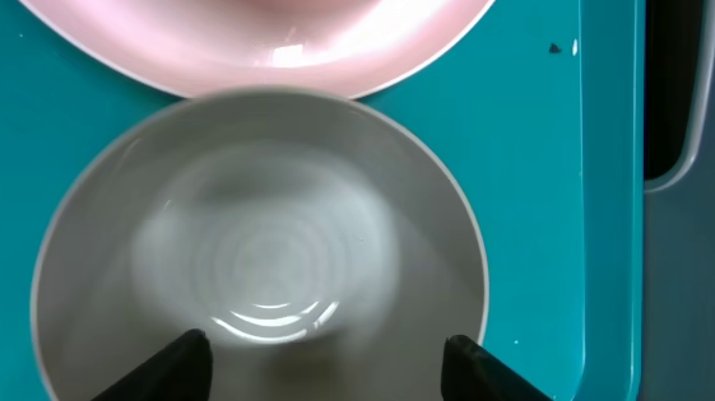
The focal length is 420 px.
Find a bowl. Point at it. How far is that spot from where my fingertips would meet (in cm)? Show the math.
Where the fingertips would meet: pixel (324, 352), depth ≈ 9.5 cm
Bowl: pixel (264, 224), depth ≈ 15.3 cm
Ahead = object depth - fingertip depth = 15.3 - 9.5 = 5.8 cm
Right of the fingertips ≈ -2.3 cm
Down from the fingertips ≈ -2.7 cm
Distance = sqrt(ahead^2 + right^2 + down^2) = sqrt(5.8^2 + (-2.3)^2 + (-2.7)^2) = 6.8 cm
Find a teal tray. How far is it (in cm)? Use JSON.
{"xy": [524, 113], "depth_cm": 16.9}
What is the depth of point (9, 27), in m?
0.13
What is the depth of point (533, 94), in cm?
16.9
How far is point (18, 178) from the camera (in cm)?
13.9
